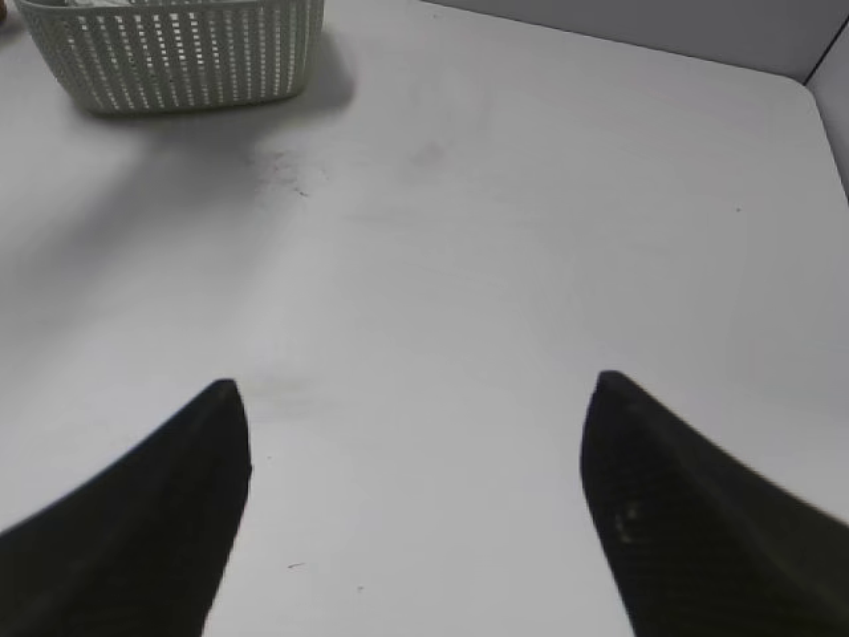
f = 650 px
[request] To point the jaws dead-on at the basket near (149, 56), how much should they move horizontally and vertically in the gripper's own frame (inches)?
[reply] left by 7in, up by 1in
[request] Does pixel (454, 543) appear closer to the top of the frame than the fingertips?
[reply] no
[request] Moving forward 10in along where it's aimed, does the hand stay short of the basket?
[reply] yes
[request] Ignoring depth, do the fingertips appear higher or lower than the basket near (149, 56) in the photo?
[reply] lower
